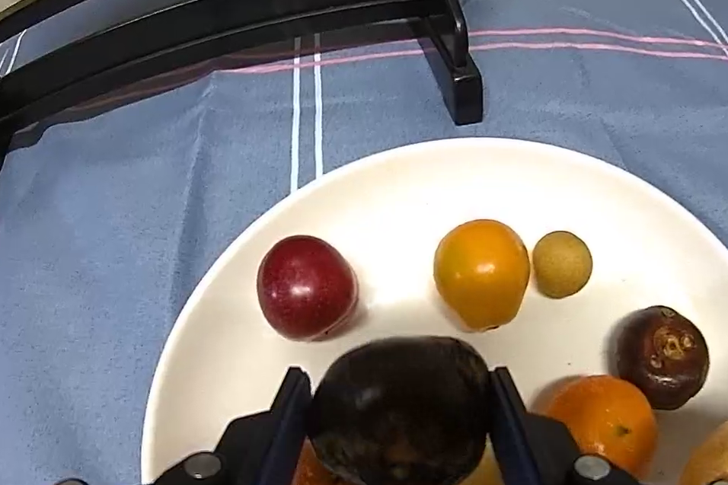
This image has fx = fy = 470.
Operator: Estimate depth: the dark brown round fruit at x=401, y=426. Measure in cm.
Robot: 10 cm
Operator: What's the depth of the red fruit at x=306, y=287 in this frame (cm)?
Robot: 16 cm
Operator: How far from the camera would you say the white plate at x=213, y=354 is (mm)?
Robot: 167 mm
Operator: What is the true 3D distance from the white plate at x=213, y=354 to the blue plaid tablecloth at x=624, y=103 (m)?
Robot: 0.25 m
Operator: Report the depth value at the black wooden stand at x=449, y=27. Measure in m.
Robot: 0.23 m
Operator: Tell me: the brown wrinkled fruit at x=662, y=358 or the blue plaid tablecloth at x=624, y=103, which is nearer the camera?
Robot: the brown wrinkled fruit
